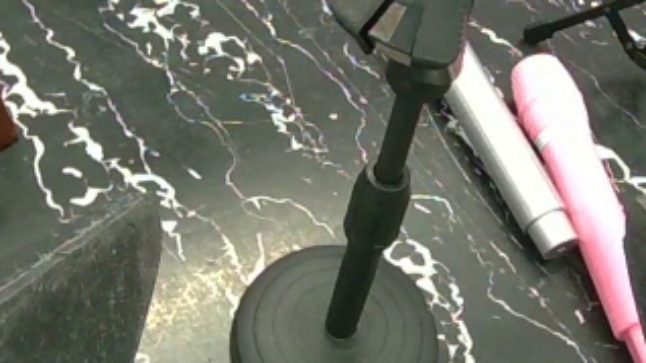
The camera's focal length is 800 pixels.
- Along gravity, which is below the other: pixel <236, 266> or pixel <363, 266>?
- Pixel <236, 266>.
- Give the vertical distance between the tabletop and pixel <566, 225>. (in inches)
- 1.0 inches.
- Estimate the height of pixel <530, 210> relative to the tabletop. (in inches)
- 0.9 inches.
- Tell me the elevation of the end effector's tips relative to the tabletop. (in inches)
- 10.9 inches.
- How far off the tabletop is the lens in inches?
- 15.6 inches.
